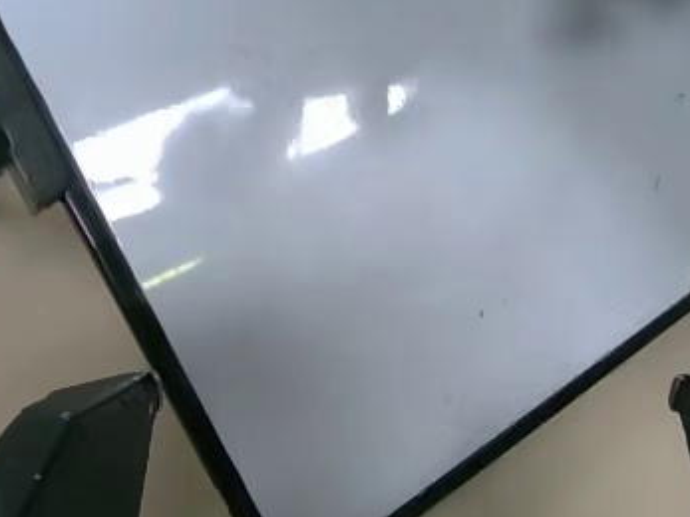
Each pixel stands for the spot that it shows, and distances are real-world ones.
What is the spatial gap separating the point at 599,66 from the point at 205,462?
136 mm

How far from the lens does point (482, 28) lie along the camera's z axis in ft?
0.610

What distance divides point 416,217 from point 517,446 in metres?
0.059

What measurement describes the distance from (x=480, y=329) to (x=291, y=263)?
0.047 meters

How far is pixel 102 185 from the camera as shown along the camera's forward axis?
144 millimetres

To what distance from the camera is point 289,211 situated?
15.9cm

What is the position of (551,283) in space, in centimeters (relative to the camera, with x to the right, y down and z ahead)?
(4.9, 0.6, 18.6)

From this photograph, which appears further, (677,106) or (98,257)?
(677,106)

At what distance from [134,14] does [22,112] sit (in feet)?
0.093

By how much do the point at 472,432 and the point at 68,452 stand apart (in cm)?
11.3

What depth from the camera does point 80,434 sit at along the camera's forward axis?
7.6 cm

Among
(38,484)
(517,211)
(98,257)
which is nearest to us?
(38,484)

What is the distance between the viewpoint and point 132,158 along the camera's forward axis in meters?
0.147

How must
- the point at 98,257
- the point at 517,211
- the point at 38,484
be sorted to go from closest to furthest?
the point at 38,484 → the point at 98,257 → the point at 517,211

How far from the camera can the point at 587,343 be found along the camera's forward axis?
0.187m

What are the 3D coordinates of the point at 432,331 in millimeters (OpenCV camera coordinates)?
(19, 16, 170)

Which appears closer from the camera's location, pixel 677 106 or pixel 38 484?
pixel 38 484

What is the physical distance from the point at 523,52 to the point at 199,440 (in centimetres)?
11.8

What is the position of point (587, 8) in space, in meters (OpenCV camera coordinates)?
(0.060, -0.062, 0.199)

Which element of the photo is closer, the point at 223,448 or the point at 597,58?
the point at 223,448

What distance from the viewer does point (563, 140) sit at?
0.193 m

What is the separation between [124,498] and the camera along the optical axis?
8.7 cm

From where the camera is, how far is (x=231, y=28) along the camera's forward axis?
0.525 feet
